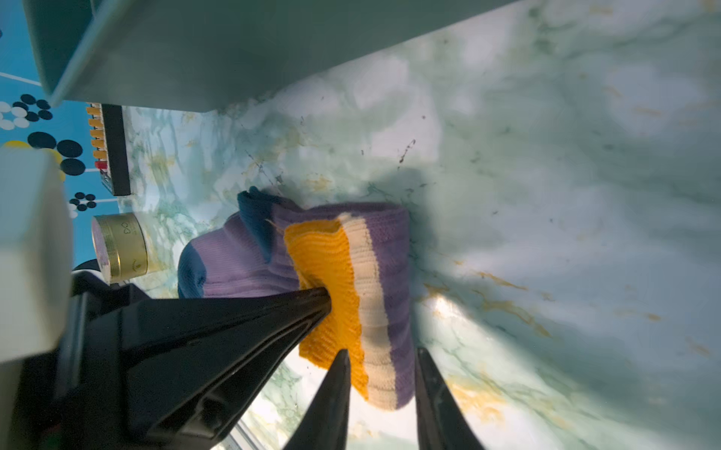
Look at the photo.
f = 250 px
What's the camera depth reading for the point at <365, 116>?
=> 5 inches
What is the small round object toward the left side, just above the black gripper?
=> A gold tin
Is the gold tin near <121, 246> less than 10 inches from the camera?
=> no
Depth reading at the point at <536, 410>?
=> 4 inches
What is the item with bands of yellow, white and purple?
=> It is a folded piece of soft knitted fabric that looks like a sock.
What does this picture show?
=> A black robot gripper is at a folded purple, yellow and white knitted item on a marble-patterned surface, with a grey-green box-like object, a small gold tin and a blue patterned area around it.
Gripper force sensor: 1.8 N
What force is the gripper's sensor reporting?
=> The gripper's sensor is reporting a force of 1.8 N.
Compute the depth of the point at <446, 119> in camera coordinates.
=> 4 inches
